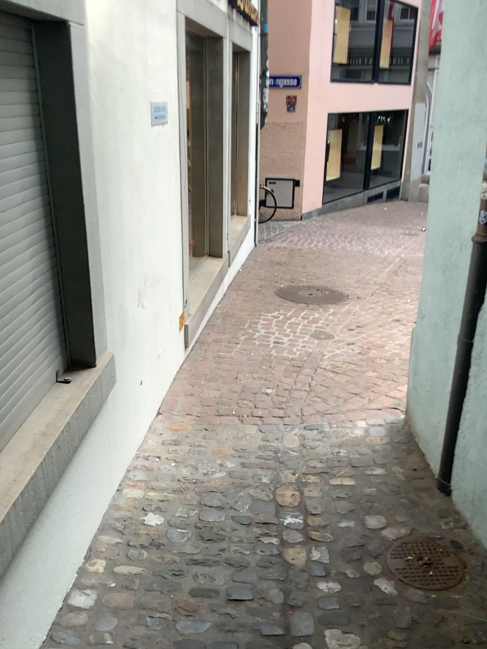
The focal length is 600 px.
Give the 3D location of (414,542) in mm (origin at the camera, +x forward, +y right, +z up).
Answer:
(2331, 650, -830)

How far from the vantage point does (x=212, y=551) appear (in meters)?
2.26

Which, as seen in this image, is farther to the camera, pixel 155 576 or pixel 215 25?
pixel 215 25

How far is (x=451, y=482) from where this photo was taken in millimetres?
2580

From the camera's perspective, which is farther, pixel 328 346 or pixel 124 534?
pixel 328 346

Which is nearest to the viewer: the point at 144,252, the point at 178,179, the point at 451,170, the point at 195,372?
the point at 451,170

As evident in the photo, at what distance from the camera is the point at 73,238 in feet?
6.82

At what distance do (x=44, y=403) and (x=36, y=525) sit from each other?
0.41m

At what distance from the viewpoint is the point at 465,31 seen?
7.27ft

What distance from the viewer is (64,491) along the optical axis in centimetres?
194

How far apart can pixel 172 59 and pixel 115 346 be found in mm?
1658

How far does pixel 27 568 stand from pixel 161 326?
1.82 metres

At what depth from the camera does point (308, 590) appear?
2.09 meters

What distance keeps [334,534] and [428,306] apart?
1207 millimetres

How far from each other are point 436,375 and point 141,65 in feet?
6.31

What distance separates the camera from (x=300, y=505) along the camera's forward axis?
8.40 ft

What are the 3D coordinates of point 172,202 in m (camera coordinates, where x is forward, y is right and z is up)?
(3.51, -0.41, 0.72)

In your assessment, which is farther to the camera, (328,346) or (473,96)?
(328,346)

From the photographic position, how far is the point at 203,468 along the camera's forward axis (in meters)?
2.80

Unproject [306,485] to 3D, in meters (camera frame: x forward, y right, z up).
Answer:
(2.70, 0.28, -0.71)

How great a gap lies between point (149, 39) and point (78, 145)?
1092mm

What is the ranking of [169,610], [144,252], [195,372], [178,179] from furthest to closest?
[195,372] > [178,179] > [144,252] > [169,610]

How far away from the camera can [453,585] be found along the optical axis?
2110mm
